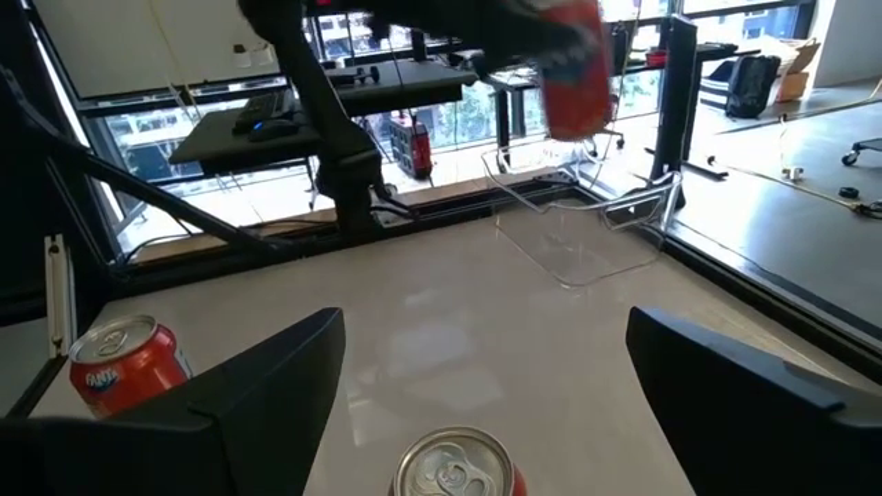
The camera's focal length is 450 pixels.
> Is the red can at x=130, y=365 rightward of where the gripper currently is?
No
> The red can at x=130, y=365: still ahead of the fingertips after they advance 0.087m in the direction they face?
Yes
